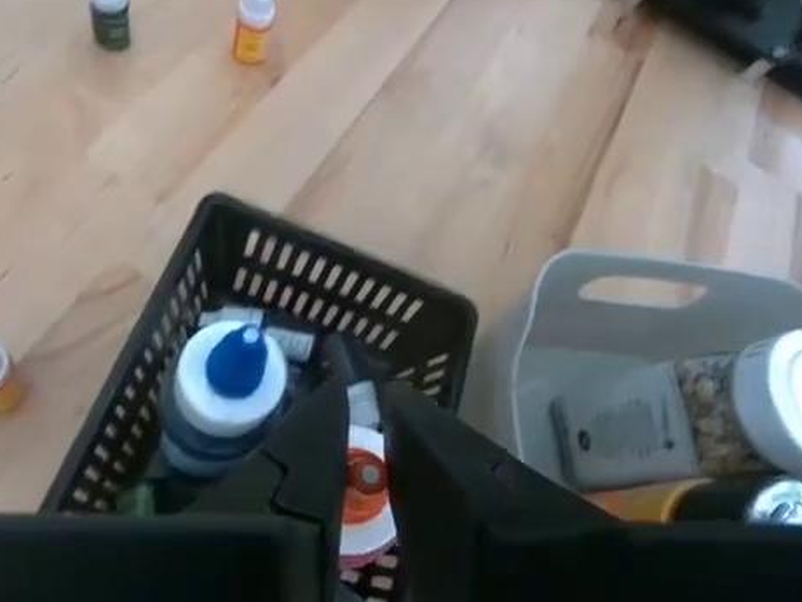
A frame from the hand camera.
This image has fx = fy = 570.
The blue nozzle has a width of 0.014 meters.
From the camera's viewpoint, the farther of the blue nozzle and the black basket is the black basket.
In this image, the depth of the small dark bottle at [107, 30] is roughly 0.280 meters.
